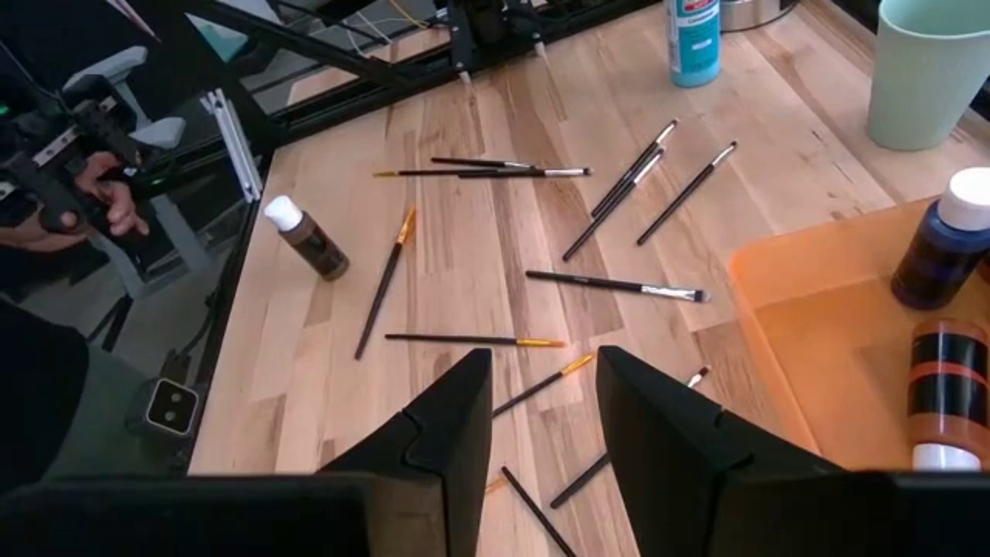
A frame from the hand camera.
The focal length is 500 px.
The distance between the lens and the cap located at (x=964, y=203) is 26.5 cm.
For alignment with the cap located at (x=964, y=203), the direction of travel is right.
